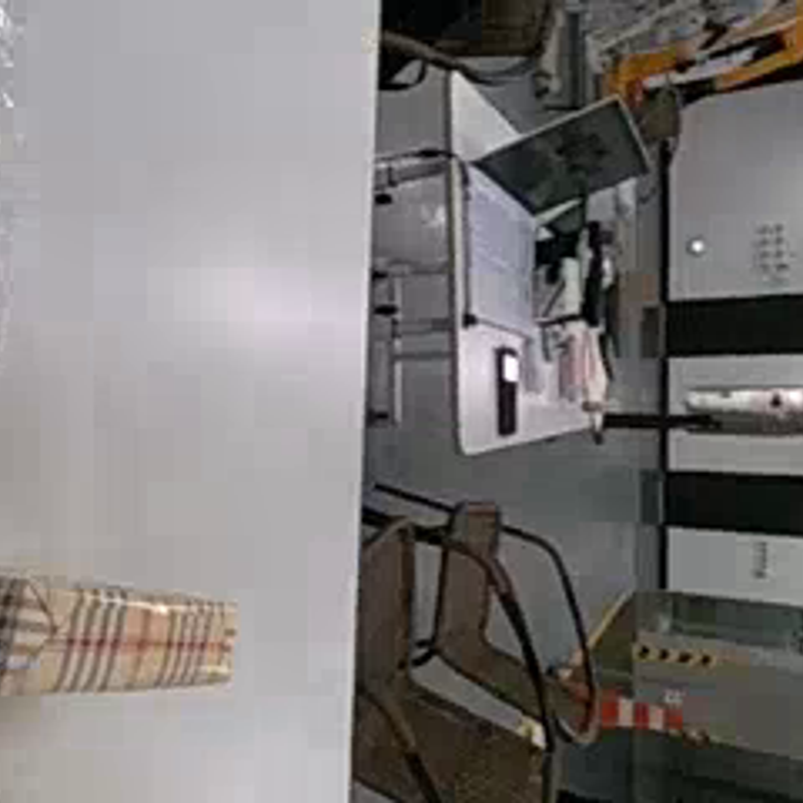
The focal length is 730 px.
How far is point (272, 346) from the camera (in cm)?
49.2
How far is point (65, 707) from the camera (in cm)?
34.2
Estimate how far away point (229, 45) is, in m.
0.46
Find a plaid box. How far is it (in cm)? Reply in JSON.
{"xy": [92, 637], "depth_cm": 21.6}
